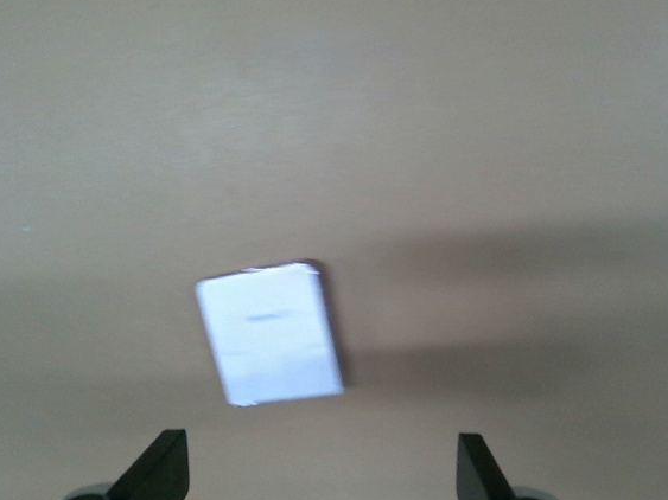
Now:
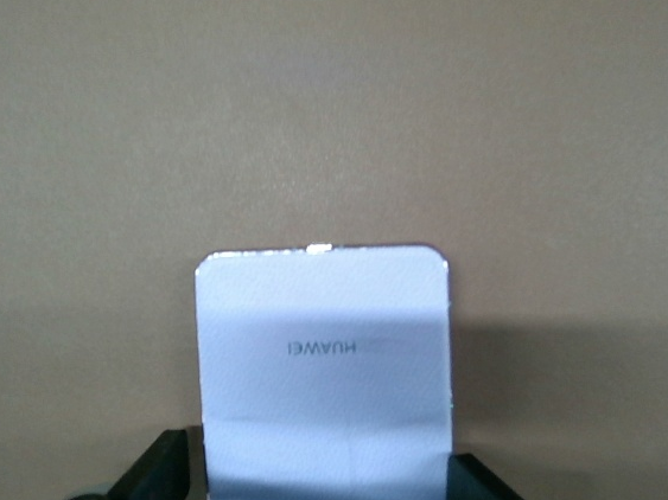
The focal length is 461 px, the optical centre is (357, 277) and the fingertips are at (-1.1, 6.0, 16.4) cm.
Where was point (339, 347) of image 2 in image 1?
[270, 317]
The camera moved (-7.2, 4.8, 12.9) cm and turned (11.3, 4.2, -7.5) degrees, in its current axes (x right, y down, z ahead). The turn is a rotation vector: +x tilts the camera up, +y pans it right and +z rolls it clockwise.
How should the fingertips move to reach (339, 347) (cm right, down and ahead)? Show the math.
In image 1: (270, 317)
Lens distortion: small
Corrected for the turn = (270, 317) rotated by (-11.3, -4.2, 7.5) degrees = (220, 398)
Shift in x = 220 - 339 = -119 px
Pixels from centre = 220 - 357 = -137 px
Depth = (focal length × move right - pixels from centre × move ahead) / shift = (461 × (-7.2) - (-137) × 12.9) / (-119) = (-3319.2 - (-1767.3)) / (-119) = -1551.9 / (-119) = 13.0 cm
Right of the camera = (x - centre x) × depth / focal length = (339 - 357) × 13.0 / 461 = -0.5 cm
Down from the camera = (y - centre y) × depth / focal length = (347 - 277) × 13.0 / 461 = 2.0 cm
From the fingertips = (right, down, depth) - fingertips = (-0.5, 2.0, 13.0) - (-1.1, 6.0, 16.4) = (0.6, -4.0, -3.4) cm
Would the fingertips close on that exact spot? no
